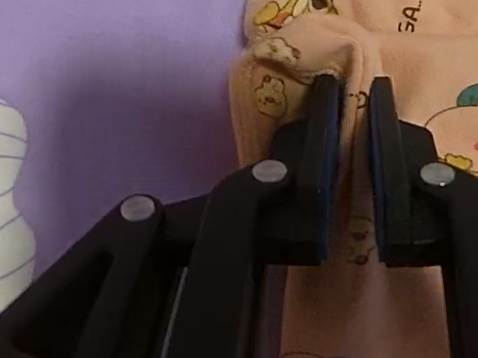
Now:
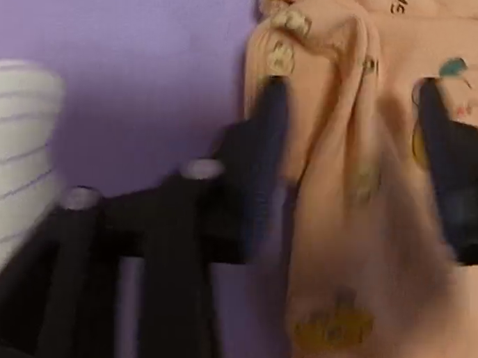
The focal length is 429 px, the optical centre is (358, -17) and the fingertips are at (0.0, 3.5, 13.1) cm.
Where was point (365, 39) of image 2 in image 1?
[360, 69]
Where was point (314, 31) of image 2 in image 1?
[304, 62]
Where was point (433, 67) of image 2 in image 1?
[448, 96]
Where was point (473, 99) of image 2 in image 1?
out of view
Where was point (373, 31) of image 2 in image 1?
[373, 58]
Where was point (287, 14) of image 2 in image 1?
[271, 43]
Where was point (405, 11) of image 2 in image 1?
[415, 30]
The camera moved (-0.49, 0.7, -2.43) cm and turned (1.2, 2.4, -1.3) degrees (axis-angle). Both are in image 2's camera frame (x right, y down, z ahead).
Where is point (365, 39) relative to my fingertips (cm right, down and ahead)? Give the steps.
Match in image 1: (360, 69)
Lens distortion: small
Corrected for the turn = (360, 69) rotated by (-1.2, -2.4, 1.3) degrees = (340, 78)
Disparity in y = 78 - 39 = 39 px
Pixels from centre = 78 - (-17) = 95 px
Depth = (focal length * move down - pixels from centre * move ahead) / disparity = (429 * 0.7 - 95 * (-2.43)) / 39 = (300.3 - (-230.85)) / 39 = 531.15 / 39 = 13.6 cm
Right of the camera = (x - centre x) * depth / focal length = (365 - 358) * 13.6 / 429 = 0.2 cm
Down from the camera = (y - centre y) * depth / focal length = (39 - (-17)) * 13.6 / 429 = 1.8 cm
Offset = (right, down, depth) - fingertips = (0.2, 1.8, 13.6) - (0.0, 3.5, 13.1) = (0.2, -1.7, 0.5) cm
Would the fingertips close on that exact spot? maybe
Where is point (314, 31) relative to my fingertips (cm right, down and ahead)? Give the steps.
Match in image 1: (304, 62)
Lens distortion: small
Corrected for the turn = (304, 62) rotated by (-1.2, -2.4, 1.3) degrees = (283, 70)
Disparity in y = 70 - 31 = 39 px
Pixels from centre = 70 - (-17) = 87 px
Depth = (focal length * move down - pixels from centre * move ahead) / disparity = (429 * 0.7 - 87 * (-2.43)) / 39 = (300.3 - (-211.41)) / 39 = 511.71 / 39 = 13.1 cm
Right of the camera = (x - centre x) * depth / focal length = (314 - 358) * 13.1 / 429 = -1.3 cm
Down from the camera = (y - centre y) * depth / focal length = (31 - (-17)) * 13.1 / 429 = 1.5 cm
Offset = (right, down, depth) - fingertips = (-1.3, 1.5, 13.1) - (0.0, 3.5, 13.1) = (-1.3, -2.0, 0.0) cm
Would the fingertips close on that exact spot? no
